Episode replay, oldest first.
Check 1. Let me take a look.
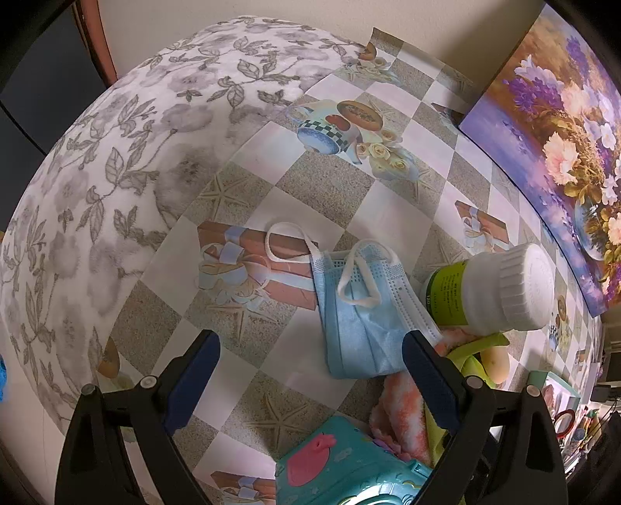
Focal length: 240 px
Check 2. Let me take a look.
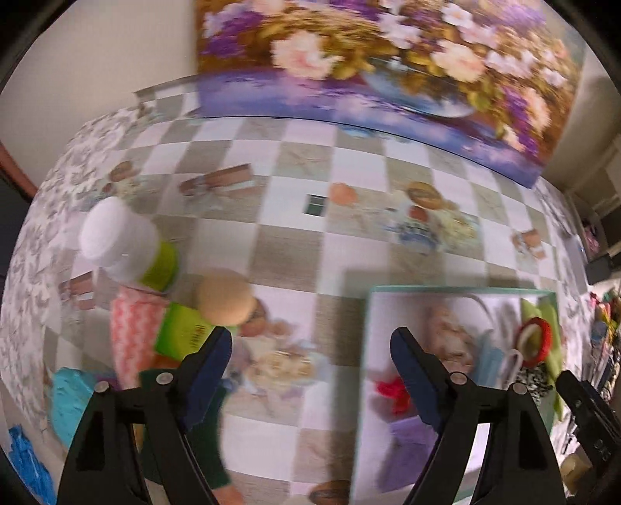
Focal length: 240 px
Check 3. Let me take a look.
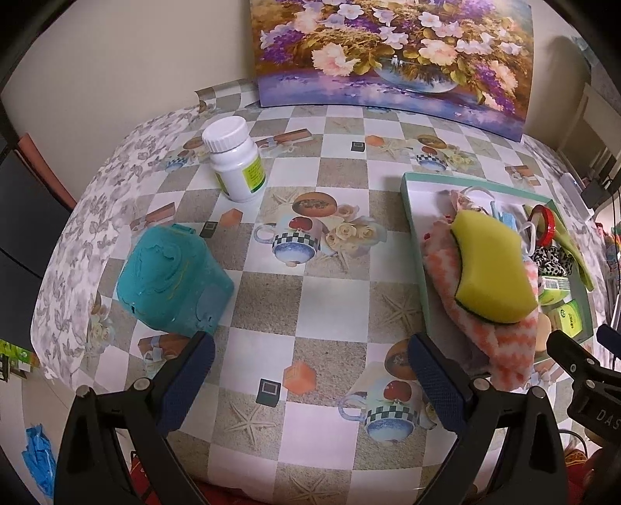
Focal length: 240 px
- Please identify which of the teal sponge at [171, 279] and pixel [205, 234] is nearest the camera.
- The teal sponge at [171, 279].
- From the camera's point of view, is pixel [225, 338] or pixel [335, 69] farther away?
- Pixel [335, 69].
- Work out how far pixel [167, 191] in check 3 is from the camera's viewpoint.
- 32.1 centimeters.
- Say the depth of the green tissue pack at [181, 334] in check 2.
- 16.4 centimeters.
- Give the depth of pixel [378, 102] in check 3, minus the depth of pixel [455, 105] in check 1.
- 12.0 centimeters.
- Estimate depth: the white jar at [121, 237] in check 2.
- 11.9 centimeters.
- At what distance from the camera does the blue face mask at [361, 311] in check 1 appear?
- 14.3 centimeters.
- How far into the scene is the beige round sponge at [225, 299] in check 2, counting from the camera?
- 18.6 centimeters.
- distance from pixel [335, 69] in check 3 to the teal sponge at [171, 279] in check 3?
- 43.9 centimeters.
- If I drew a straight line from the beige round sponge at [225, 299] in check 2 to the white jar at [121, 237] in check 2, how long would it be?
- 9.8 centimeters.
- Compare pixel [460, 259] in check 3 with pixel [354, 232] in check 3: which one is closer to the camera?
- Pixel [460, 259] in check 3.
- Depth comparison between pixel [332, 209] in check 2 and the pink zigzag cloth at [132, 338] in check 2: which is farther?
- Pixel [332, 209] in check 2.
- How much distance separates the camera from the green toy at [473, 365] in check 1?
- 14.9 centimeters.
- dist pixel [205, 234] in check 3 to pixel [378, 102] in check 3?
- 38.8 centimeters.
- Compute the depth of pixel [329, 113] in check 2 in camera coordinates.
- 27.4 centimeters.
